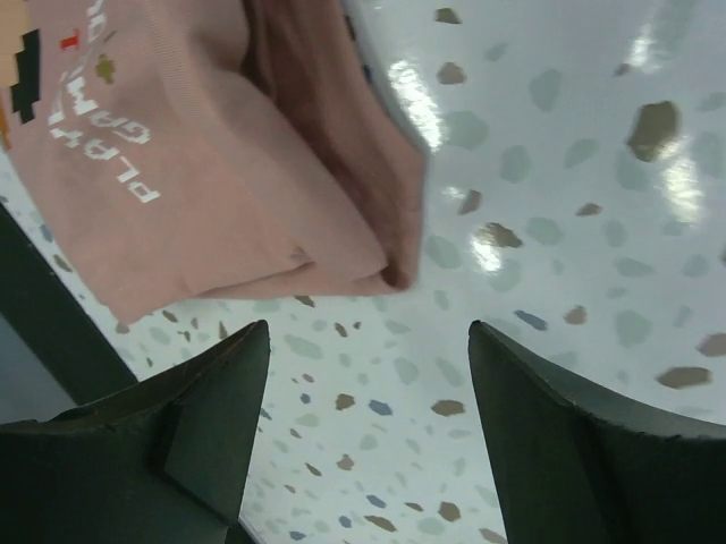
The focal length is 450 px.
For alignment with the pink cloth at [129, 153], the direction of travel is left.
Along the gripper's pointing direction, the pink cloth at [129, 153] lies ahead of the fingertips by 3.8 inches.
